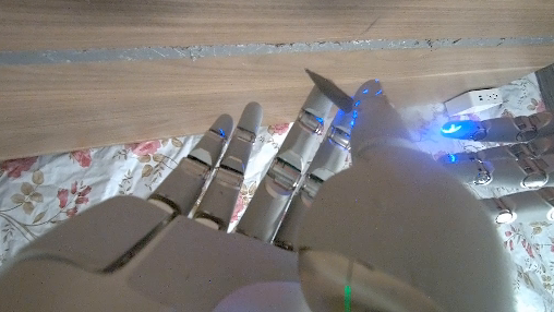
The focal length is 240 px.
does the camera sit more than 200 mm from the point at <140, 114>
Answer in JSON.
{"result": true}
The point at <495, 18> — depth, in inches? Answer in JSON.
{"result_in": 14.5}
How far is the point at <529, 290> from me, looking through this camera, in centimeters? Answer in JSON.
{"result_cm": 64.1}
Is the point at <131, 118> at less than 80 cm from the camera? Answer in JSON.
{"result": true}
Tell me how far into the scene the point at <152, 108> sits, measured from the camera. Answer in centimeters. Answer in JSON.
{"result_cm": 35.2}
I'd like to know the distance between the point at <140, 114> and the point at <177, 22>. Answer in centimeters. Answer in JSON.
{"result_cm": 18.4}
